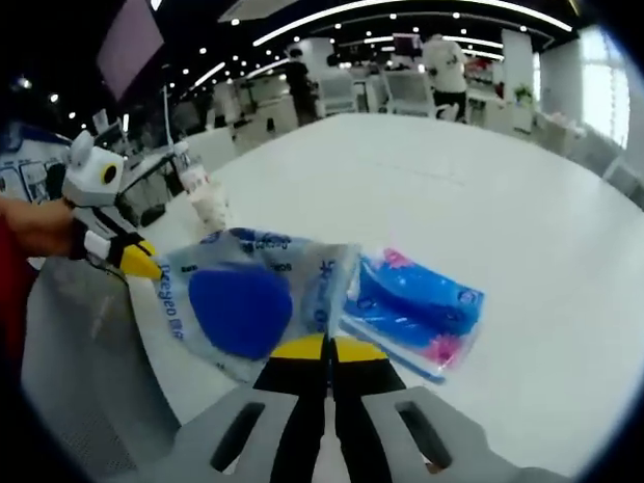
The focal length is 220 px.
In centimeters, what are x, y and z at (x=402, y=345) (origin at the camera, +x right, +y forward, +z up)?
(7.2, 17.3, -9.4)

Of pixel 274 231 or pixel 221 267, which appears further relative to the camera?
pixel 274 231

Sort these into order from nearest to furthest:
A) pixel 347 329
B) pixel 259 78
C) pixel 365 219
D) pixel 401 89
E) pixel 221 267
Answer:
pixel 221 267, pixel 347 329, pixel 365 219, pixel 401 89, pixel 259 78

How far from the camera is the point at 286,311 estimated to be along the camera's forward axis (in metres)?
0.152

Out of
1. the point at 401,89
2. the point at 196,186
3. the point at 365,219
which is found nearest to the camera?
the point at 365,219

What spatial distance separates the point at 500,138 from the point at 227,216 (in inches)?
36.74

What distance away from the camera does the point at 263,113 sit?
14.667 ft

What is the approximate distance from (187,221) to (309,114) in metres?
3.572

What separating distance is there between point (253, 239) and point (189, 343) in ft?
0.530

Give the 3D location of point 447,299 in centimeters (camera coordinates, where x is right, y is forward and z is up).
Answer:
(12.7, 19.4, -6.0)

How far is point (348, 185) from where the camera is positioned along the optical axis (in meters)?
0.422

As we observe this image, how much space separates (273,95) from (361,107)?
250.0 cm

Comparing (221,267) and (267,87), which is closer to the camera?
(221,267)

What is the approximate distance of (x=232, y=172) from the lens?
0.635 metres

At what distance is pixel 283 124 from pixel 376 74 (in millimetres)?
2427

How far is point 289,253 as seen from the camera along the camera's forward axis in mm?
147

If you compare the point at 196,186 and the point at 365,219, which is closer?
the point at 365,219

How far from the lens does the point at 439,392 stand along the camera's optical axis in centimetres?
13.6

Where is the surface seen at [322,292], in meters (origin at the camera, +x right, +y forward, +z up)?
(0.000, 0.129, -0.030)

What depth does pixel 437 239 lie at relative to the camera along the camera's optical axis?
0.885 feet

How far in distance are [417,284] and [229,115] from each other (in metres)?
5.594

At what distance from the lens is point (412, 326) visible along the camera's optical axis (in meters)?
0.180

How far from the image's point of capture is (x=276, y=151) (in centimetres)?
71.5
